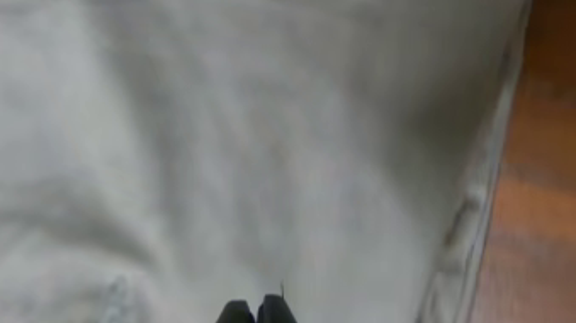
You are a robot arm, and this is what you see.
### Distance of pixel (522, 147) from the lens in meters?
0.160

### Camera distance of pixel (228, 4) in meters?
0.165

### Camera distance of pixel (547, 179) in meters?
0.159

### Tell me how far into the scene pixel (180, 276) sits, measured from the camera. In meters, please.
0.183

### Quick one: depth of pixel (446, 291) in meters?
0.164

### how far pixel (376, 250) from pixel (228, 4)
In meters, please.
0.086

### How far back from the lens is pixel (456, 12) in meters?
0.152

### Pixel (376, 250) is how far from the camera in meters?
0.166

